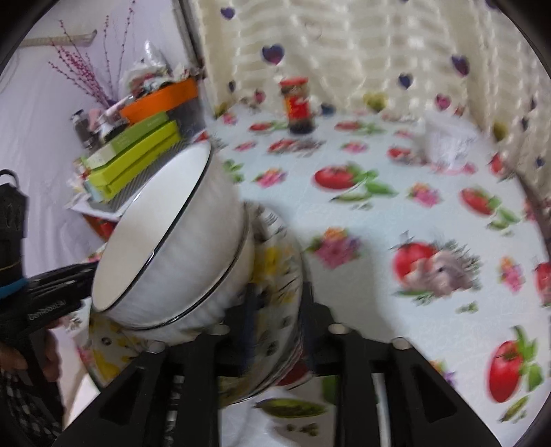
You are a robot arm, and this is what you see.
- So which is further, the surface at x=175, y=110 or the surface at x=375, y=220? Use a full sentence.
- Between the surface at x=175, y=110 and the surface at x=375, y=220, the more distant from the lens is the surface at x=175, y=110.
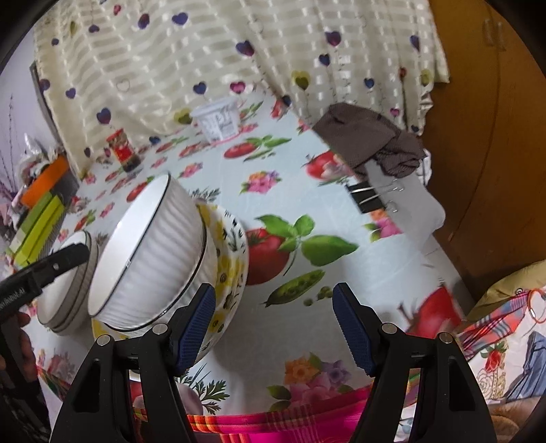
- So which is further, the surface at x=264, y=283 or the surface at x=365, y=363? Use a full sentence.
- Between the surface at x=264, y=283 and the surface at x=365, y=363, the more distant from the lens is the surface at x=264, y=283.
